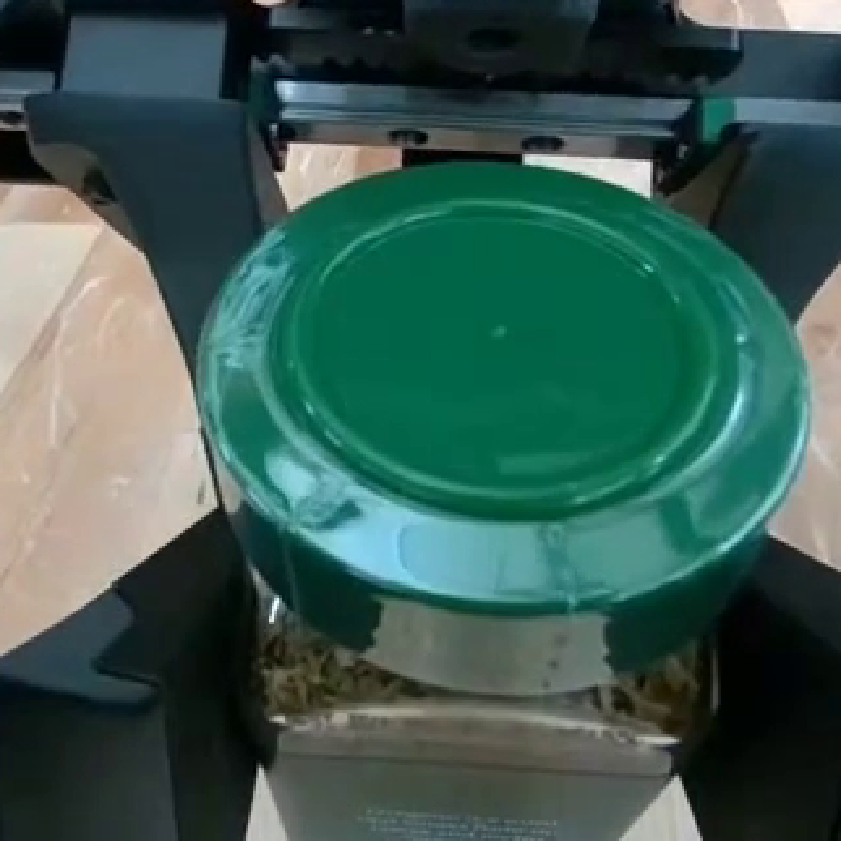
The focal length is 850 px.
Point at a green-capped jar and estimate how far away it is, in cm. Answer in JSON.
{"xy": [500, 372], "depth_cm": 6.6}
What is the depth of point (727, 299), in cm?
7.0
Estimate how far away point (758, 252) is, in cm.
10.7
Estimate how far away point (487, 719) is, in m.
0.069
